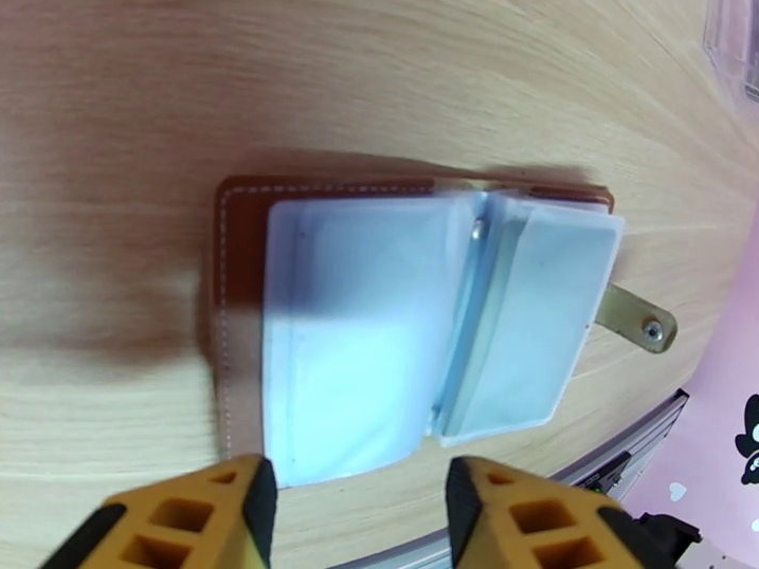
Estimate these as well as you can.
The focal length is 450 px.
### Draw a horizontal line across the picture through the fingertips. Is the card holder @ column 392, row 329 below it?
No.

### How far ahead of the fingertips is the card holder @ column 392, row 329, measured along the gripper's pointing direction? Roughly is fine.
Only counting the approach direction, the card holder @ column 392, row 329 is forward of the fingertip plane by 0.04 m.

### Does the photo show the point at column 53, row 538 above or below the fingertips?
In the photo, the point at column 53, row 538 is below the fingertips.

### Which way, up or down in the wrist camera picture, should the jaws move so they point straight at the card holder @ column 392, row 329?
In the camera picture, the vertical way to aim at the card holder @ column 392, row 329 is up.

